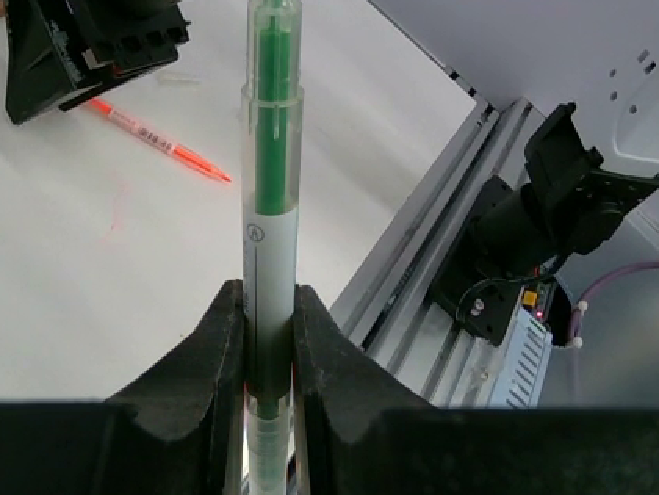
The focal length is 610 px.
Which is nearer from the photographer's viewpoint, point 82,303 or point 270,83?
point 270,83

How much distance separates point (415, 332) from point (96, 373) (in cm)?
23.5

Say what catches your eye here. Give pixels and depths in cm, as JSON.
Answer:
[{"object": "thin green pen", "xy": [270, 218], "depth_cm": 10.7}]

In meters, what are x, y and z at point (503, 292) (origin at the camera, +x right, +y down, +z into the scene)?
(0.143, 0.037, 0.519)

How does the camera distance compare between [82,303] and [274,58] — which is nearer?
[274,58]

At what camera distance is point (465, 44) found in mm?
772

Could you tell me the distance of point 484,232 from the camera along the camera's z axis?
0.527m

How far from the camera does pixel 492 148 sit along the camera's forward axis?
671 millimetres

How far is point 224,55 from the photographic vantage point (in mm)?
496

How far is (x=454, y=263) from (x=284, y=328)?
40.0 cm

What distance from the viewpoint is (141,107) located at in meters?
0.416

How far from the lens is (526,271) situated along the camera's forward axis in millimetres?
520

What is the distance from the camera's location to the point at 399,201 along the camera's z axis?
1.739 ft

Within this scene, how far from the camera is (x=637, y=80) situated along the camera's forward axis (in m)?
0.390

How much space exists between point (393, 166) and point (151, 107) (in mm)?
227

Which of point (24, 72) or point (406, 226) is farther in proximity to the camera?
point (406, 226)

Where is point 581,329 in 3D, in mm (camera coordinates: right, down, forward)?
(228, 74, 574)

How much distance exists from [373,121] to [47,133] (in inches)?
11.92
